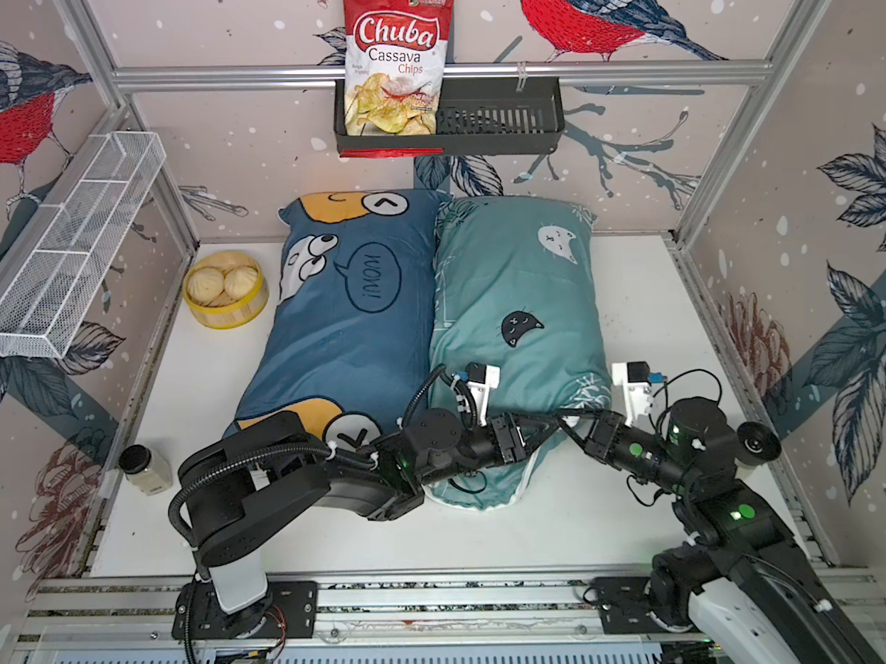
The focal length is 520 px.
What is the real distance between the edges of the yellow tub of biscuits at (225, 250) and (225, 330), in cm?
19.5
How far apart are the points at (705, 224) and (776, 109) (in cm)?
29.7
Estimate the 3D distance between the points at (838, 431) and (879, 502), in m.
0.111
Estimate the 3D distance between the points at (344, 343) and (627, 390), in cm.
44.5
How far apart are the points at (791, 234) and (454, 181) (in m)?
0.648
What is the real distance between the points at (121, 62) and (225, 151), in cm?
23.6
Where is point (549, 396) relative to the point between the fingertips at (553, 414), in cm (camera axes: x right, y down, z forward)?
0.6, -1.7, 4.6
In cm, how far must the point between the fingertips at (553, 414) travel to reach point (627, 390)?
11.0
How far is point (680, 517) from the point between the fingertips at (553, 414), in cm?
20.2
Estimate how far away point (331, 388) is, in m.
0.842
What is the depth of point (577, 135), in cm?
108.5
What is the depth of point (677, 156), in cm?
110.6
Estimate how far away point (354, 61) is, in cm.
87.2
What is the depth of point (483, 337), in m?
0.877
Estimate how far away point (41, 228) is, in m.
0.747
